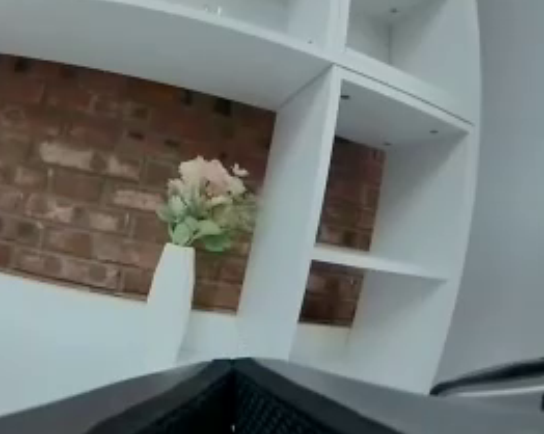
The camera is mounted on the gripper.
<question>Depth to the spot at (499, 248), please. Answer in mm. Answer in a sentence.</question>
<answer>The range from the camera to the spot at (499, 248) is 737 mm.</answer>
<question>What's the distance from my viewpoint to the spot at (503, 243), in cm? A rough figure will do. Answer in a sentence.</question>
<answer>From the viewpoint of this photo, the spot at (503, 243) is 73 cm away.</answer>
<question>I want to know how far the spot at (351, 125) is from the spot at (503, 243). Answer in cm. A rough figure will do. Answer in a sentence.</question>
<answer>The spot at (351, 125) and the spot at (503, 243) are 52 cm apart.</answer>
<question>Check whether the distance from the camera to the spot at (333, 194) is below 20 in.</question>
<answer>No</answer>
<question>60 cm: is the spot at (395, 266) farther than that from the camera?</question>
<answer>No</answer>
